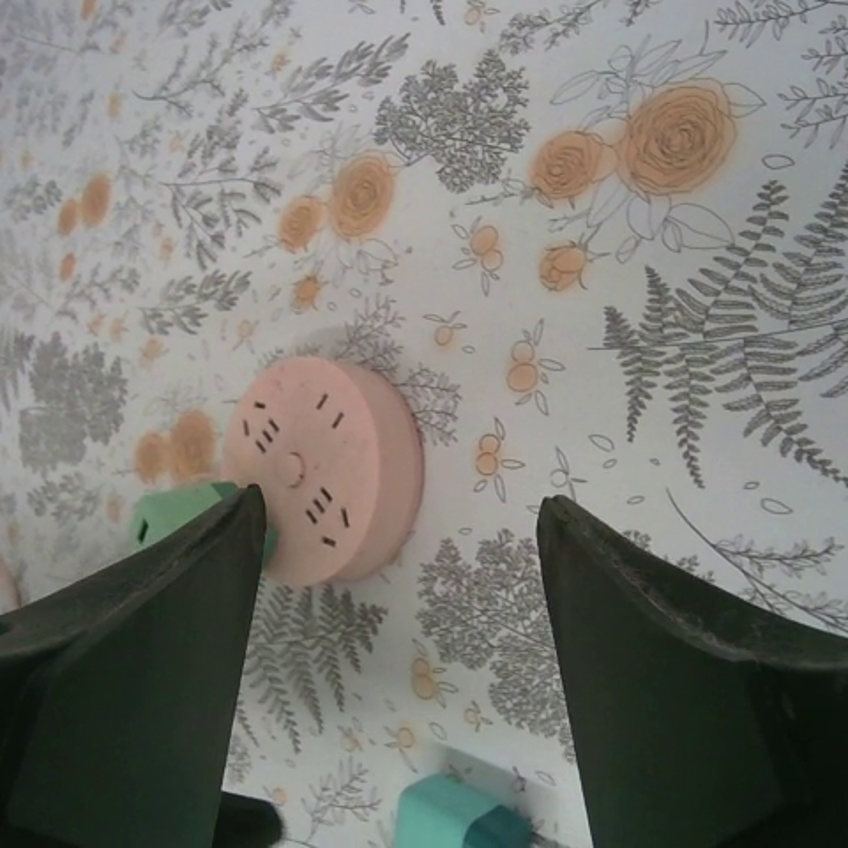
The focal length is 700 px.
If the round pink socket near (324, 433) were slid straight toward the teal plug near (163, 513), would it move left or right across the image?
left

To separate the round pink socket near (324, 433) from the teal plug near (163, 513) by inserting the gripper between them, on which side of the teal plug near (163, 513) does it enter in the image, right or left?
right

